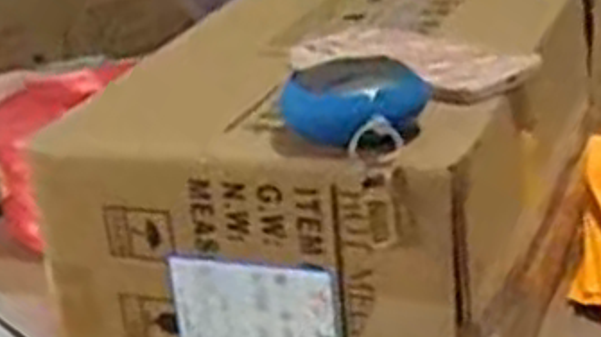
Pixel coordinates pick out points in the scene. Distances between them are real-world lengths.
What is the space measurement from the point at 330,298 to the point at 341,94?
0.400 feet

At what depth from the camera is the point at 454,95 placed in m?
0.688

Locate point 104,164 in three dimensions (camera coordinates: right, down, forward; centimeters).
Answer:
(-11.9, -0.3, 67.9)

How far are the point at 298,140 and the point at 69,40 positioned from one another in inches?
73.67

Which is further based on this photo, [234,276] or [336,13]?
[336,13]

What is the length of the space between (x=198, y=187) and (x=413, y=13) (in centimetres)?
28.7

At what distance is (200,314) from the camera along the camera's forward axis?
69.8 centimetres

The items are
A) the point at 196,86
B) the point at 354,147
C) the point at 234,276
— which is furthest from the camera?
the point at 196,86

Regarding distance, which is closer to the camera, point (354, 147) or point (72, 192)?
point (354, 147)

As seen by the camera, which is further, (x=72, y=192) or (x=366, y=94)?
(x=72, y=192)

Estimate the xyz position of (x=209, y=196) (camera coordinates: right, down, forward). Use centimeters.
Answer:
(-5.4, 1.6, 66.0)

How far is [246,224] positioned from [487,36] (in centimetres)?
23.2

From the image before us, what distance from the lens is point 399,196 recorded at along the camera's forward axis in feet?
2.003

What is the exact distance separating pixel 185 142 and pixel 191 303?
0.434ft

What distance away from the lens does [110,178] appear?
68.2 cm

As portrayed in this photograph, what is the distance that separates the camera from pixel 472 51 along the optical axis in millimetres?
743

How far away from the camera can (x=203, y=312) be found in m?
0.698

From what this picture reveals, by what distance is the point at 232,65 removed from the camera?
862 millimetres

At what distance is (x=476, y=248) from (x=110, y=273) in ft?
0.750

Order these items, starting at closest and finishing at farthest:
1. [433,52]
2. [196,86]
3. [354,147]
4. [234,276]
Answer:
[354,147] < [234,276] < [433,52] < [196,86]

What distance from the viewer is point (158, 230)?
2.246 feet

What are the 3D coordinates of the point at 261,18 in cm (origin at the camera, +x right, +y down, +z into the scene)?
(-3.1, -11.7, 88.6)

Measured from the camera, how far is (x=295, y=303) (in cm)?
67.1
